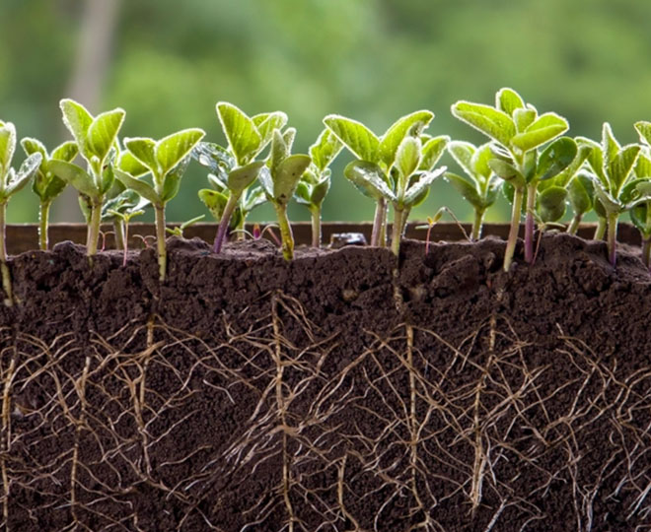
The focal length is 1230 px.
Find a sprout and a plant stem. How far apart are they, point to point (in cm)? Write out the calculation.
Sprout: pixel (521, 153), depth ≈ 49.0 cm
Plant stem: pixel (513, 227), depth ≈ 49.6 cm
Gap in the image plane ≈ 2.9 cm
Depth gap = 49.6 − 49.0 = 0.6 cm
Straight-line distance = √(gap in the image plane² + depth gap²) = √(2.9² + 0.6²) = 3.0 cm
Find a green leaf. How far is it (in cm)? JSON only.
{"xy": [486, 120], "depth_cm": 48.1}
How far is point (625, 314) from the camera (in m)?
0.497
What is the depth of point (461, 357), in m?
0.499
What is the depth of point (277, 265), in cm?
49.7
